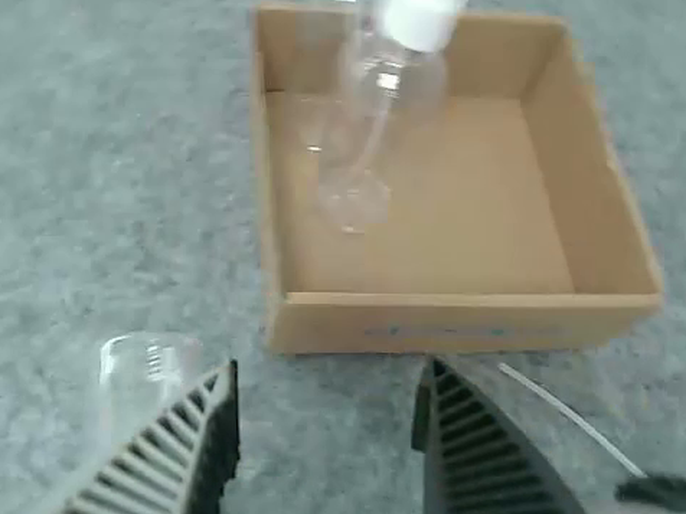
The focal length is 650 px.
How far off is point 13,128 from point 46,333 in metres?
0.107

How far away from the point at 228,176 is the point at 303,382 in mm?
104

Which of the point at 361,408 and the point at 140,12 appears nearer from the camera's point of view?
the point at 361,408

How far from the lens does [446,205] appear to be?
12.65 inches

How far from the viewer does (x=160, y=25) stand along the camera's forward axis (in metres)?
0.345

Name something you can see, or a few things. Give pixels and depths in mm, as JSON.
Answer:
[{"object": "uncapped bottle", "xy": [141, 364], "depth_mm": 253}]

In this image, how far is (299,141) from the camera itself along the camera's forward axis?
1.070ft

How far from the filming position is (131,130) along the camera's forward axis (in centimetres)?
30.7

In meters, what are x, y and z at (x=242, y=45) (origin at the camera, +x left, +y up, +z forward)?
(0.052, 0.110, 0.346)

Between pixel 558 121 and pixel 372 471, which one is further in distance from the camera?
pixel 558 121

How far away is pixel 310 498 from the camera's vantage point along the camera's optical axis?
0.236m

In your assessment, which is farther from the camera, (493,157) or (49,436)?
(493,157)

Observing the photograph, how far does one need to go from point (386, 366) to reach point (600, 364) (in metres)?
0.098

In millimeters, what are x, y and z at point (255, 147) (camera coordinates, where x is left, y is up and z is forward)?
(39, 49, 294)

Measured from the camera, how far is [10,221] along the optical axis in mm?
277

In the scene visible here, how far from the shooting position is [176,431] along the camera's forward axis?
0.108 m

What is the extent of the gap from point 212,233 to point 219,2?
0.486ft

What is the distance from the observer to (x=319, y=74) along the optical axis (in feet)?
1.066
